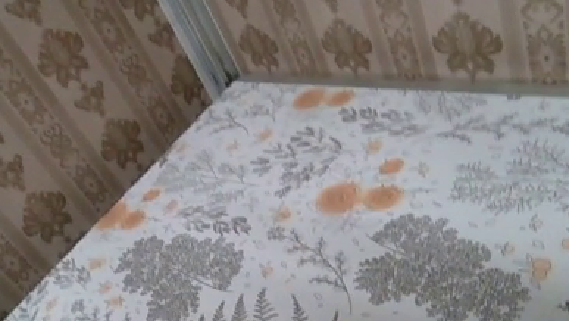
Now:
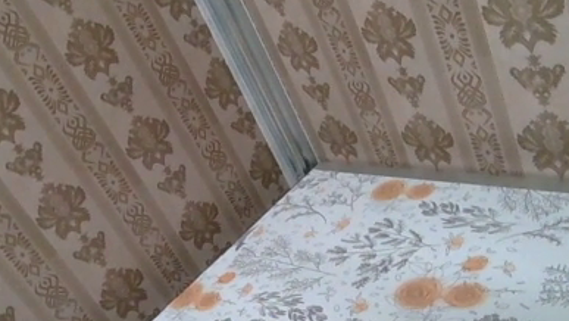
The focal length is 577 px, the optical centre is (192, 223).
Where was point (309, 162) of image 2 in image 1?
[231, 74]
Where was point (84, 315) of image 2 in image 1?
[6, 243]
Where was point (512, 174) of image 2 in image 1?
[427, 77]
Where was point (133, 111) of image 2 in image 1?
[42, 23]
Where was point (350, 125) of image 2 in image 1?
[270, 34]
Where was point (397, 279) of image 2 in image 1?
[318, 185]
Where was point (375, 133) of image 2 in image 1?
[295, 41]
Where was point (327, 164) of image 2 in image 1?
[248, 75]
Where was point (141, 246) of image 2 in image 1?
[62, 168]
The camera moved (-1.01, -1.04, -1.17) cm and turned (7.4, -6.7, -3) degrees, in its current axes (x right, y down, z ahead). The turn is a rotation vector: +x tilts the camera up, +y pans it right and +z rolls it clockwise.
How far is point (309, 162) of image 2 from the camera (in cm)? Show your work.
Match in image 1: (231, 74)
Lens distortion: small
Without the rotation = (231, 74) rotated by (-7.4, 6.7, 3) degrees = (304, 154)
Shift in y = 154 - 162 = -8 px, too small to triangulate
Depth by eye ≈ 85.1 cm
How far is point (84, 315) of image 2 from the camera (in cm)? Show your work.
Match in image 1: (6, 243)
Lens distortion: small
Without the rotation = (6, 243) rotated by (-7.4, 6.7, 3) degrees = (74, 309)
Shift in x = 74 - 84 = -10 px
Pixels from centre = 74 - 192 = -118 px
Depth = (focal length * move right - pixels from centre * move ahead) / shift = (577 * (-1.01) - (-118) * (-1.17)) / (-10) = (-582.77 - 138.06) / (-10) = -720.83 / (-10) = 72.1 cm
